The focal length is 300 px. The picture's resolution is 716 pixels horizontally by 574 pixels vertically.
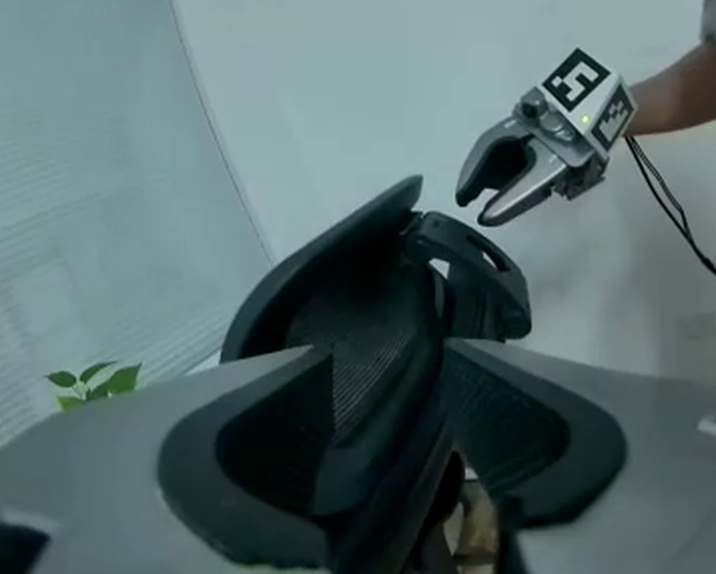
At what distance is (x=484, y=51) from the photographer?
46.7cm

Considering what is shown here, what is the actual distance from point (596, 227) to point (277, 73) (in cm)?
90.2

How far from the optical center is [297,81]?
26.93 inches

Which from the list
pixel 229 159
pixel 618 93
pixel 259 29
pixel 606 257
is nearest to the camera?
pixel 618 93

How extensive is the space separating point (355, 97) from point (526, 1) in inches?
17.82

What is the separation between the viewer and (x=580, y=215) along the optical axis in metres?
0.52

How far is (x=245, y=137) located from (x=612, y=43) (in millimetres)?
1018

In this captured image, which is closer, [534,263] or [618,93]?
[618,93]

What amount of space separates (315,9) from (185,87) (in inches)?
22.34

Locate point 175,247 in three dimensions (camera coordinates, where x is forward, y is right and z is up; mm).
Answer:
(868, -566, 97)

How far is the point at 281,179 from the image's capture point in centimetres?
86.8

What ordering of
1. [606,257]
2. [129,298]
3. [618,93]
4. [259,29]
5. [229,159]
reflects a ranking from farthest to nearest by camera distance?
1. [229,159]
2. [129,298]
3. [259,29]
4. [606,257]
5. [618,93]

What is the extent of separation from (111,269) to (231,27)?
0.82 m

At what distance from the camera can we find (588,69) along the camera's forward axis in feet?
0.61

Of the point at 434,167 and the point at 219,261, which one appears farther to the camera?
the point at 219,261

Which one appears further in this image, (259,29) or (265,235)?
(265,235)

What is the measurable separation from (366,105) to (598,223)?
598 mm

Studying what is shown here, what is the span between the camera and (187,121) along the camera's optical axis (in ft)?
2.78

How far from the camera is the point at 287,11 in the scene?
0.59m

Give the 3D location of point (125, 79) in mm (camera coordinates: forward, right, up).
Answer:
(694, -781, 615)

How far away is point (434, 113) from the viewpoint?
58.1 cm

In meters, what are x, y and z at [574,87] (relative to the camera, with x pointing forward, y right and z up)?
(0.198, 0.203, 0.172)

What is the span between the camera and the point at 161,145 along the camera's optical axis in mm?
807
